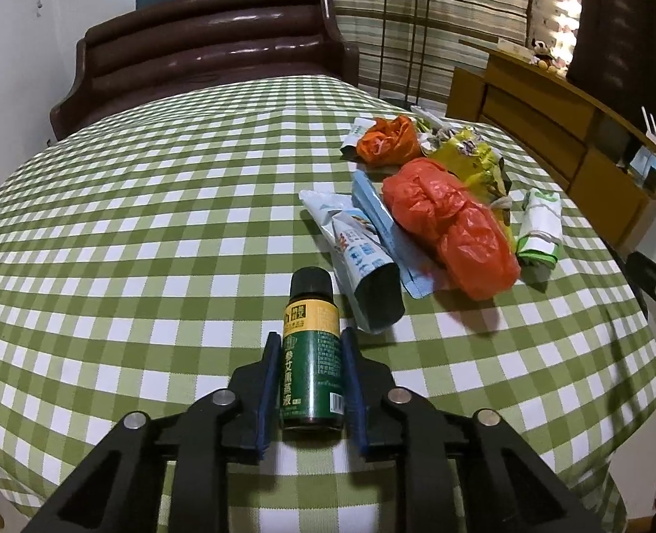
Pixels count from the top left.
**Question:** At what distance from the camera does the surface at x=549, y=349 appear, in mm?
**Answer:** Approximately 119 millimeters.

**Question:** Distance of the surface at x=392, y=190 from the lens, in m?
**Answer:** Approximately 0.150 meters.

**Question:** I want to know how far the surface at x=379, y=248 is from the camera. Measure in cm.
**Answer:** Approximately 11.9 centimeters.

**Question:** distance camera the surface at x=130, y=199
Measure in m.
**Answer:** Approximately 0.190 meters.

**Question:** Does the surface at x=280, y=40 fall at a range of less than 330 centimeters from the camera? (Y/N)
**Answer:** Y.

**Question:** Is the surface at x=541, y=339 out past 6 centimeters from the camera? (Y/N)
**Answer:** Y.

